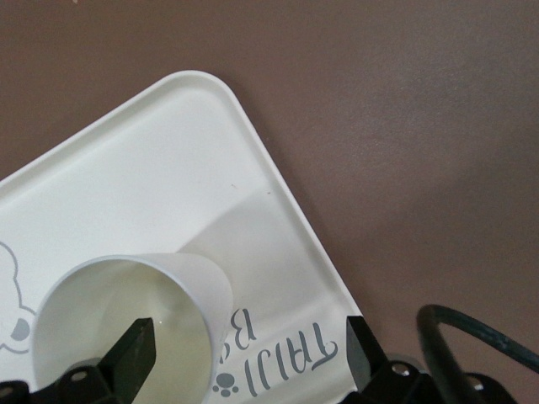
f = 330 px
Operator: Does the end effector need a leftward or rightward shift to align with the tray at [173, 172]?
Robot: left
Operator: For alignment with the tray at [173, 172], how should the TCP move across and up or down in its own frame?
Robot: 5.2 centimeters left / 7.3 centimeters up
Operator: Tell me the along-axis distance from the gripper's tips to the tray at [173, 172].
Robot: 5.5 centimeters
